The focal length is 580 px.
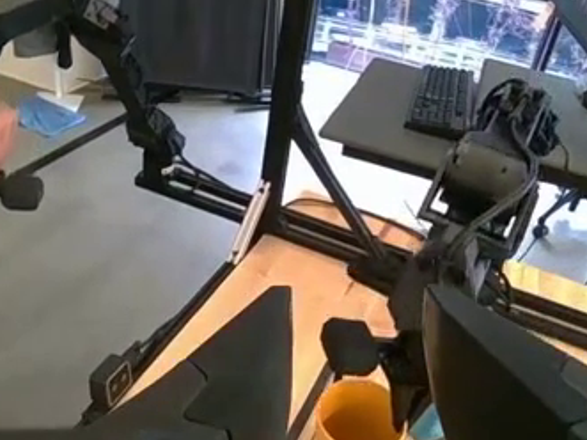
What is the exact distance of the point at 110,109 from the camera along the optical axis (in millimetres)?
3304

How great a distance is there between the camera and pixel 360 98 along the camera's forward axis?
5.068 ft

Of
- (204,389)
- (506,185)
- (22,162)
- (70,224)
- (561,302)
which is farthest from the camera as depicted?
(22,162)

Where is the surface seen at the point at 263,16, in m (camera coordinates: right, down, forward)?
(-0.166, -1.133, 3.185)

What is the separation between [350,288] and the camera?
97.7 centimetres

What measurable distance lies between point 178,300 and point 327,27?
106.94 inches

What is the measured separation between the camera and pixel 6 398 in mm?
1679

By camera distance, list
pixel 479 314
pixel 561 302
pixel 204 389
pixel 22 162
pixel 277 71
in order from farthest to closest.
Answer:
pixel 22 162, pixel 561 302, pixel 277 71, pixel 479 314, pixel 204 389

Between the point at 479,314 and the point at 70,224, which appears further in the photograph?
the point at 70,224

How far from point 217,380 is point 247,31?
3.34 m

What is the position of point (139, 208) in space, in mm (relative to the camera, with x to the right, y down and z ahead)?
(-679, -52, 2555)

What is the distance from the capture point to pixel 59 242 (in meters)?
2.29

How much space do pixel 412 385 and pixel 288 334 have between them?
43.8 cm

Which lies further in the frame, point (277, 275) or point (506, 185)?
point (277, 275)

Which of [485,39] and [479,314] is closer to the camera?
[479,314]

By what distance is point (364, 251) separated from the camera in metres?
1.05

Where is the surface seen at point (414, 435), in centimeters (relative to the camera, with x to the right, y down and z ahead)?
(14.9, 26.5, 70.5)

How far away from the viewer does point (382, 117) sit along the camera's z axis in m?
1.45

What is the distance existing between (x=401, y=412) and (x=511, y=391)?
49.7 cm

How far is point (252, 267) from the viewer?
98.7 cm

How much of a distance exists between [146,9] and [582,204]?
256.6 centimetres

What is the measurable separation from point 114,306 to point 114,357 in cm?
139.4

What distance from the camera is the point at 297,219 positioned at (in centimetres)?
109.8
